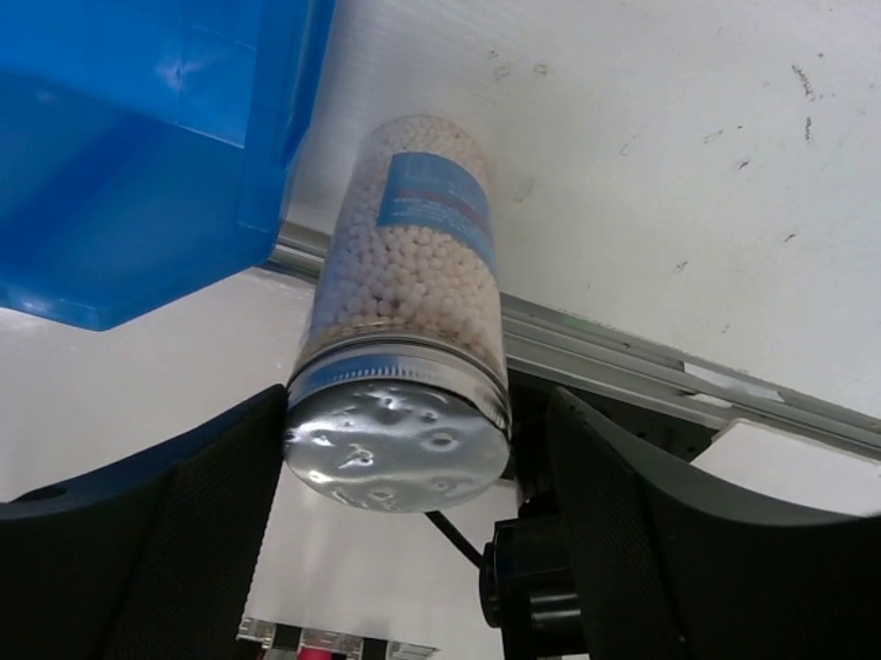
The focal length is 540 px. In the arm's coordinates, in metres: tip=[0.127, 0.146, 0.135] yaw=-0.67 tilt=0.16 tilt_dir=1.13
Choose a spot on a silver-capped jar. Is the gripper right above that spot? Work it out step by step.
Silver-capped jar: pixel (399, 418)
Spot straight below the gripper: (417, 397)
Offset right in the image ≈ -0.001 m
Offset up in the image ≈ 0.018 m (measured parallel to the ground, though from here the point appears below the landing spot)
Image right, in the arm's axes = (cos(yaw), sin(yaw)) = (cos(-0.67), sin(-0.67)) = (0.784, -0.621)
Image up, in the arm's axes = (-sin(yaw), cos(yaw)) = (0.621, 0.784)
Move = offset right · image right + offset up · image up = -0.001 · (0.784, -0.621) + 0.018 · (0.621, 0.784) = (0.010, 0.015) m
Target = tip + move = (0.127, 0.146) + (0.010, 0.015) = (0.137, 0.161) m
Distance to move = √(0.010² + 0.015²) = 0.018 m
Lined up (within 0.02 m)? 0.018 < 0.02, so yes
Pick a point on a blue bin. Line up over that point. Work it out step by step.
Blue bin: pixel (154, 116)
Spot straight below the gripper: (417, 397)
Offset right in the image ≈ -0.118 m
Offset up in the image ≈ 0.033 m
Image right, in the arm's axes = (cos(yaw), sin(yaw)) = (cos(-0.67), sin(-0.67)) = (0.784, -0.621)
Image up, in the arm's axes = (-sin(yaw), cos(yaw)) = (0.621, 0.784)
Move = offset right · image right + offset up · image up = -0.118 · (0.784, -0.621) + 0.033 · (0.621, 0.784) = (-0.072, 0.099) m
Target = tip + move = (0.127, 0.146) + (-0.072, 0.099) = (0.055, 0.245) m
Distance to move = √((-0.072)² + 0.099²) = 0.122 m
Lined up to begin with (within 0.02 m)? 0.122 ≥ 0.02, so no
